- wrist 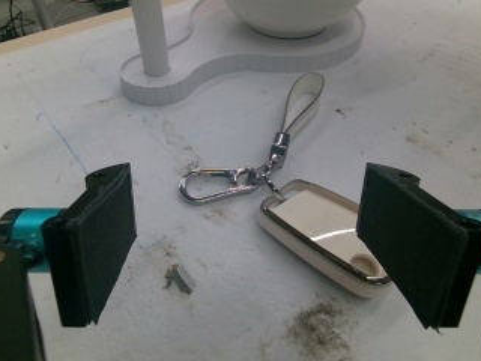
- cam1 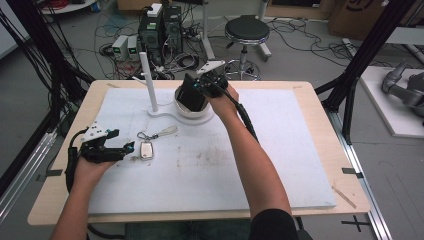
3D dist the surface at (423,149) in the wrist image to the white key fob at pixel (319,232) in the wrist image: 11.0 centimeters
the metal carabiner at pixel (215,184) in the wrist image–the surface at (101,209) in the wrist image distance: 11.6 centimeters
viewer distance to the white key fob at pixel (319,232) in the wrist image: 16.0 centimeters
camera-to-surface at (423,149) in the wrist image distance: 22.0 centimeters
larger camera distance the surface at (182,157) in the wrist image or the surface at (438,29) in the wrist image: the surface at (438,29) in the wrist image
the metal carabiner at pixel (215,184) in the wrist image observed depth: 19.2 centimeters
